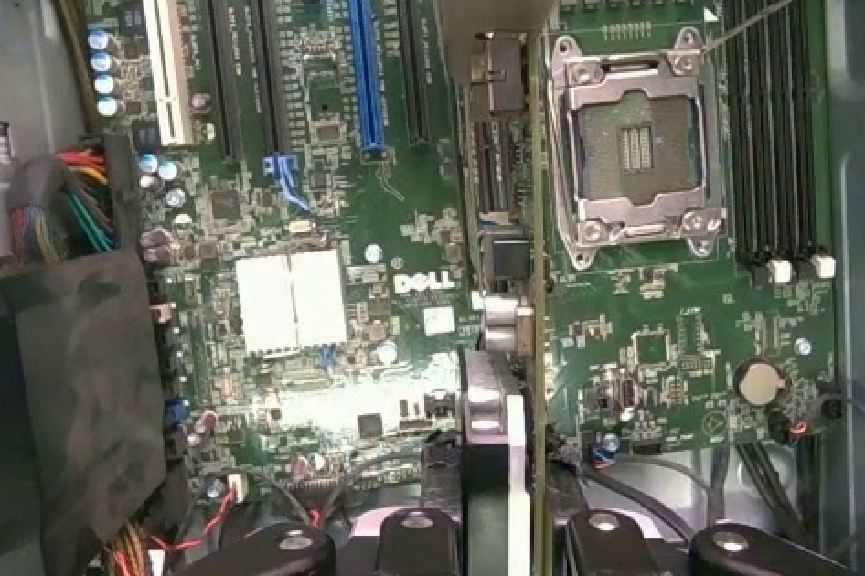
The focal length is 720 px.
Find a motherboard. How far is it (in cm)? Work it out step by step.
Location: (341, 214)
Endpoints: (140, 166), (826, 99)
Size in pixels = √((826 - 140)² + (166 - 99)²) = 689 px
Real size ≈ 30.3 cm
Depth = focal length · real size / size in pixels = 720 · 30.3 / 689 = 31.7 cm
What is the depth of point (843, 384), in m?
0.336
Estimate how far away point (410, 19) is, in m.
0.307
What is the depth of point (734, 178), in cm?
32.5
